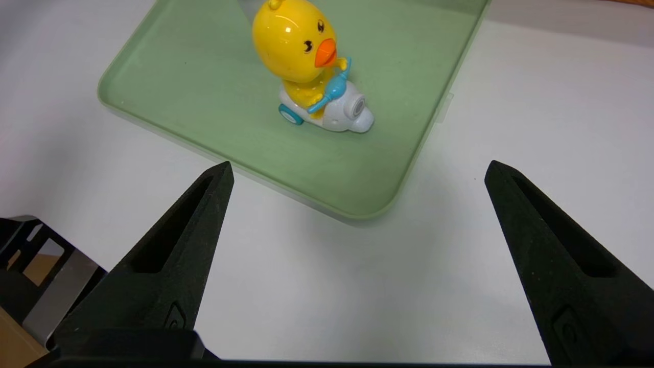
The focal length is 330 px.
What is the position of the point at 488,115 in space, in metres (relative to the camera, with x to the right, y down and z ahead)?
(0.132, -0.058, 0.274)

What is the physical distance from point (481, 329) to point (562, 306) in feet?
0.572

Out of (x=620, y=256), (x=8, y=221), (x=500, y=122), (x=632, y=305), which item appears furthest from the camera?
(x=8, y=221)

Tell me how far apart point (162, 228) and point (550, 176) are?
26.3cm

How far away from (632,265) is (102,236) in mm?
442

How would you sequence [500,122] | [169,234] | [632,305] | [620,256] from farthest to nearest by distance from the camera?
[500,122] > [620,256] > [169,234] > [632,305]

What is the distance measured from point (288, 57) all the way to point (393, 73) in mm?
127

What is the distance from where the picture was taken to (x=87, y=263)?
445 mm

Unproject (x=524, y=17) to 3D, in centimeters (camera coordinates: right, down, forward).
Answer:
(17.6, -15.2, 29.6)

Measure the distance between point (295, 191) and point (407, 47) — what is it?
0.567 ft

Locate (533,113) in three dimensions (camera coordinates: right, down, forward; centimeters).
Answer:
(16.4, -5.9, 26.6)

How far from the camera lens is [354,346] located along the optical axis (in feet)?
0.788

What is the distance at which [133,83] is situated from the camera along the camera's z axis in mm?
391

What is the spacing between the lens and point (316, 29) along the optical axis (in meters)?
0.212

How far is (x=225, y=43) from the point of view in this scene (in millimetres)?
375

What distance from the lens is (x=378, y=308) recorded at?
24.5 centimetres

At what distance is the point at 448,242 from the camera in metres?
0.248

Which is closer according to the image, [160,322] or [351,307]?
[160,322]

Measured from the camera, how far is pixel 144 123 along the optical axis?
1.179 feet

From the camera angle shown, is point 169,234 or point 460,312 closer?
point 169,234

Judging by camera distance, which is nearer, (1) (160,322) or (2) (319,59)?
(1) (160,322)

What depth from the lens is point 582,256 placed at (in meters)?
0.077

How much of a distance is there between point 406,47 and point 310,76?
13.4cm
